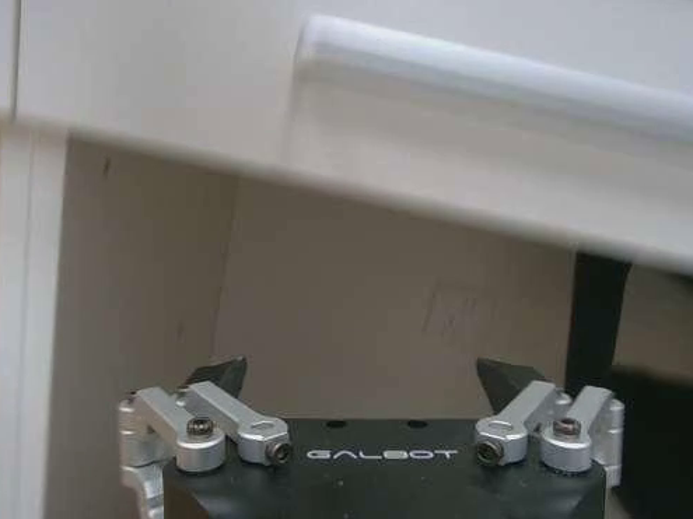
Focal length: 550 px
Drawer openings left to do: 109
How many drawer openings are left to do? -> There are 109 drawer openings left to do.
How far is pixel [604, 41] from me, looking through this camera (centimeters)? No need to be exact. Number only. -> 24
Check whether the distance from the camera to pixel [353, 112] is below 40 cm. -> Yep.
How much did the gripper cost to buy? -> The photo can't show that.
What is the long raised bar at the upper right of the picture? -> It looks like a handle on a pale front panel.
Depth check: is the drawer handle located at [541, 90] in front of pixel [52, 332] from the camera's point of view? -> Yep.
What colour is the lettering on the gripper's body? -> The lettering is white or silvery.
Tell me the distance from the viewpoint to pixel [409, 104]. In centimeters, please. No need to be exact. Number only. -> 25
